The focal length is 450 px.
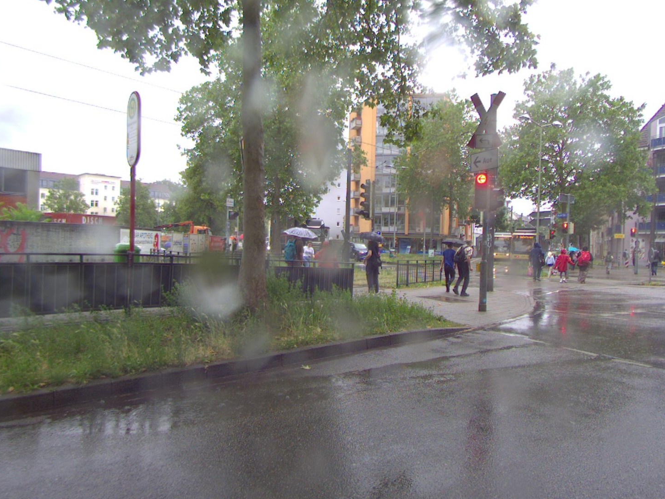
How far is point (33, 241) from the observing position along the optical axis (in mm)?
15637

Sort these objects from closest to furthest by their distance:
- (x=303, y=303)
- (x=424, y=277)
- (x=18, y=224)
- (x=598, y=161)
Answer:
(x=303, y=303)
(x=18, y=224)
(x=424, y=277)
(x=598, y=161)

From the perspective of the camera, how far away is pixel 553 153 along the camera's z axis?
41.6 metres

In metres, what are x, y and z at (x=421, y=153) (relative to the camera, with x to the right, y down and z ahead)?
(9.74, -10.12, 49.99)

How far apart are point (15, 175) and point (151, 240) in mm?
7185

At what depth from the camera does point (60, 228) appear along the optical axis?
16.6m

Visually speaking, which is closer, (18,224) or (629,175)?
(18,224)

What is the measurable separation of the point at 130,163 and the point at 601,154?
37.9m

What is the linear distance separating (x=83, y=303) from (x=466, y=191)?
842cm

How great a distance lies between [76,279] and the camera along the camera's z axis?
6655 mm

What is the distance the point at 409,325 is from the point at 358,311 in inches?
35.8

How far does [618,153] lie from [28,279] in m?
39.5

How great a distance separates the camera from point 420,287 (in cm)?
1548

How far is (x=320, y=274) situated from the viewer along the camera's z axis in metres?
10.5

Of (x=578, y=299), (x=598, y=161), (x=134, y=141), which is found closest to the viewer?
(x=134, y=141)

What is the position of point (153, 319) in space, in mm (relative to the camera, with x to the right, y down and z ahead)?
(-2777, 1049, 6878)

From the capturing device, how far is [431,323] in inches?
318

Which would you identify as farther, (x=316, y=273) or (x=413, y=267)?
(x=413, y=267)

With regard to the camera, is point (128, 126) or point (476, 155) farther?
point (476, 155)

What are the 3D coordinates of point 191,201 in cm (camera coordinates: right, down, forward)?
(-1763, -580, 5534)

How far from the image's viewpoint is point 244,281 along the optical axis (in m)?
6.92

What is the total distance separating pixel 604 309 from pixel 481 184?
159 inches

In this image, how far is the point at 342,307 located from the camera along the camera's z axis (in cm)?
767
